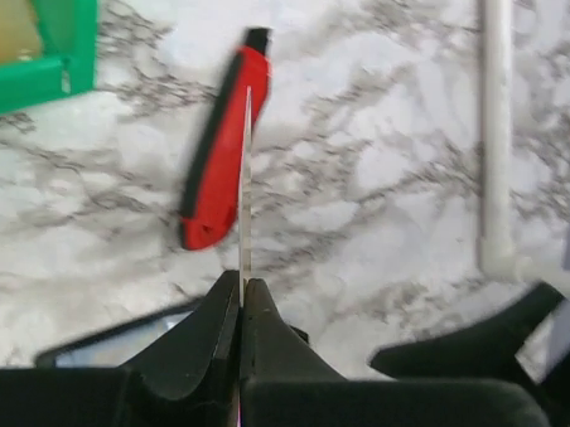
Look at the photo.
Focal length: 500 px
Operator: How far is pixel (482, 58) from me, looking through this camera?
Robot: 510 millimeters
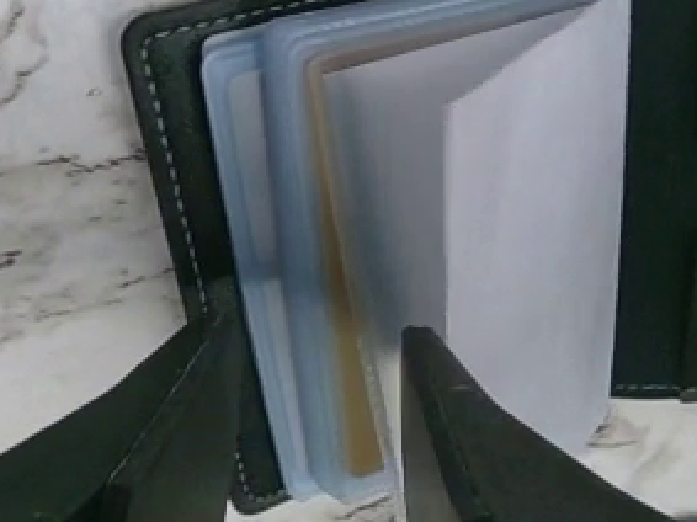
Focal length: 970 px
Operator: How far is the tan-gold credit card seen at (341, 341) from me, looking through this camera?
Robot: 170 millimeters
